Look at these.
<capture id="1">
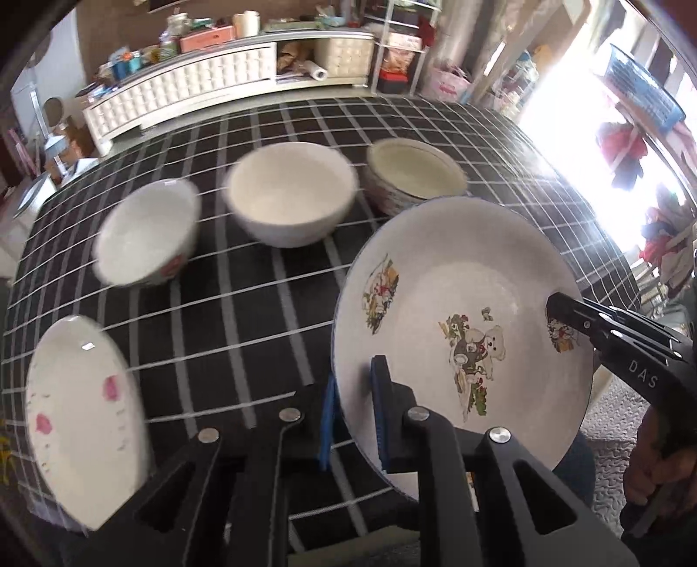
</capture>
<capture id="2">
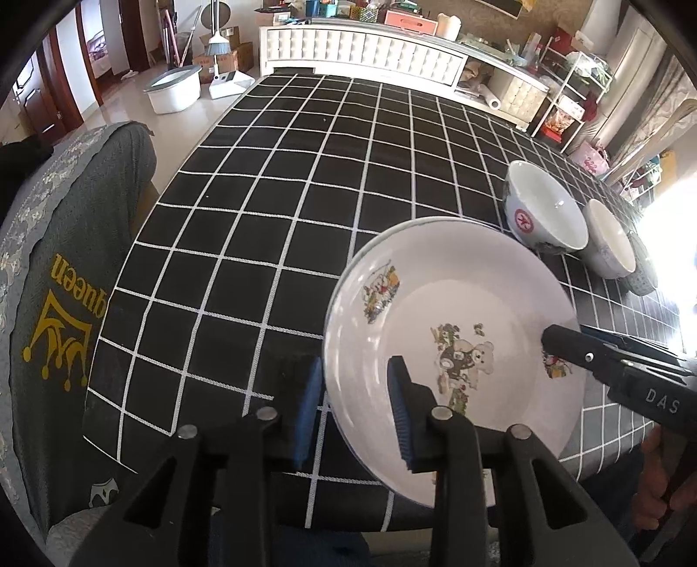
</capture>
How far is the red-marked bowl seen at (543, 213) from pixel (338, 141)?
Roughly 25.2cm.

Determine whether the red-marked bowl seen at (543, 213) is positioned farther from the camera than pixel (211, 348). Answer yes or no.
yes

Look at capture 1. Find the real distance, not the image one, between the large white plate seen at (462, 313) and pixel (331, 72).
The distance is about 171.1cm.

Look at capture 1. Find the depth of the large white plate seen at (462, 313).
It's about 15.2cm away.

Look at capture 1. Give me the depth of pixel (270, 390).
Looks like 18.2cm.

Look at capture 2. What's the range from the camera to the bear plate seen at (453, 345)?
16.2cm from the camera.

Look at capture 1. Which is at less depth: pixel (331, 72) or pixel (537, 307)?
It's pixel (537, 307).

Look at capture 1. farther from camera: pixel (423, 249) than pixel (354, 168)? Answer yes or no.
no

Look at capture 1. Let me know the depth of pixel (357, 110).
The depth is 38.3cm.

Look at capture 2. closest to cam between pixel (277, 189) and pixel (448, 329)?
Pixel (448, 329) is nearer the lens.

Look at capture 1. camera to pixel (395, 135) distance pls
35.5cm from the camera.

